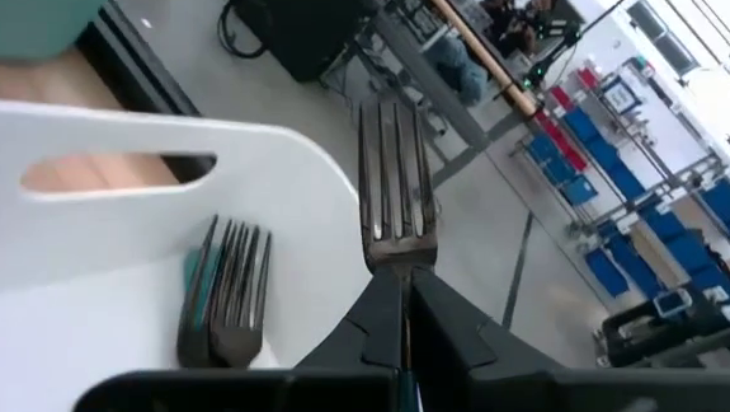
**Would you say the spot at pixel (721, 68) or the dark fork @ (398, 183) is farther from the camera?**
The spot at pixel (721, 68).

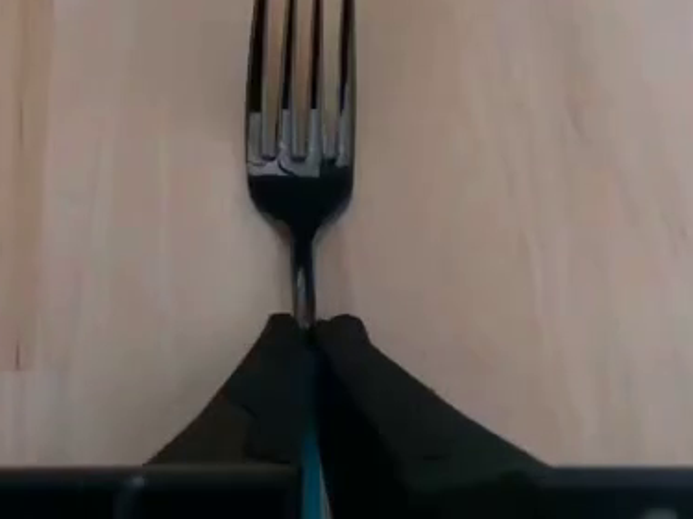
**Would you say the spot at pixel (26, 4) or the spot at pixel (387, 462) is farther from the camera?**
The spot at pixel (26, 4).

